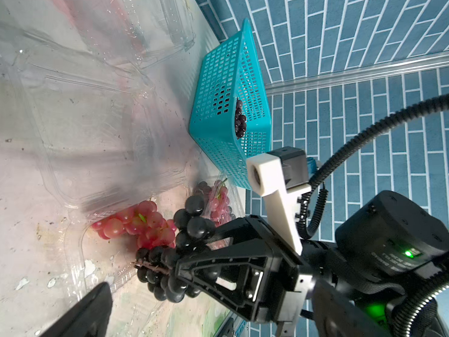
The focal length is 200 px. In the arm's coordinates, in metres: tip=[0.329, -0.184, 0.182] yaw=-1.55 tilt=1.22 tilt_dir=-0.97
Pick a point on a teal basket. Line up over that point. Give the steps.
Teal basket: pixel (231, 80)
Where the gripper would land: (18, 241)
Offset right in the picture ≈ 0.241 m
Offset up in the picture ≈ 0.211 m
Picture right, in the arm's axes = (cos(yaw), sin(yaw)) = (cos(-1.55), sin(-1.55)) = (0.021, -1.000)
Picture up, in the arm's axes = (-sin(yaw), cos(yaw)) = (1.000, 0.021)
Move = offset right · picture right + offset up · picture up = 0.241 · (0.021, -1.000) + 0.211 · (1.000, 0.021) = (0.216, -0.237) m
Goal = tip + move = (0.329, -0.184) + (0.216, -0.237) = (0.545, -0.421) m
Length of the move = √(0.216² + (-0.237)²) = 0.321 m
Lined up to begin with (within 0.02 m)? 0.321 ≥ 0.02, so no
